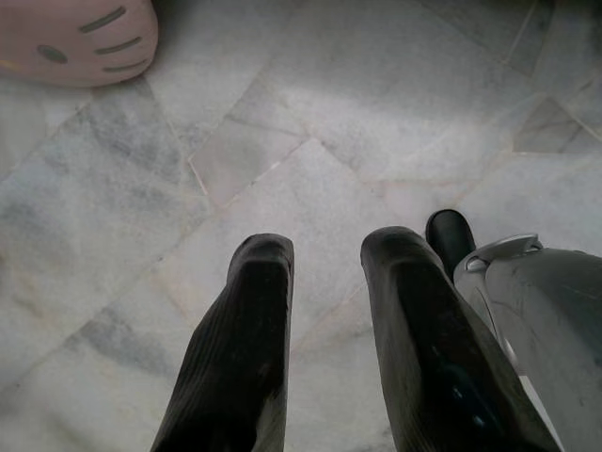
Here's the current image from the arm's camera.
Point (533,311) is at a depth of 20 centimetres.
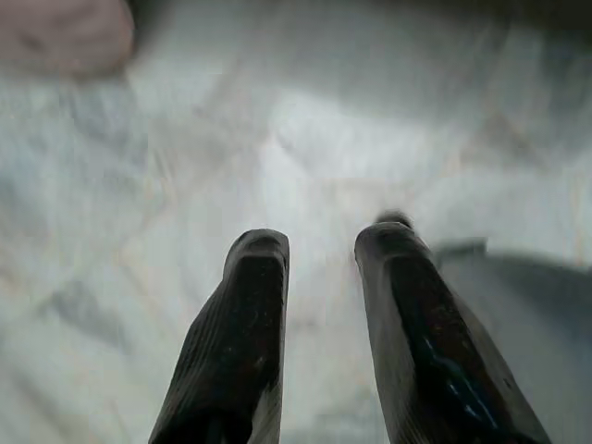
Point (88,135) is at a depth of 72 centimetres.
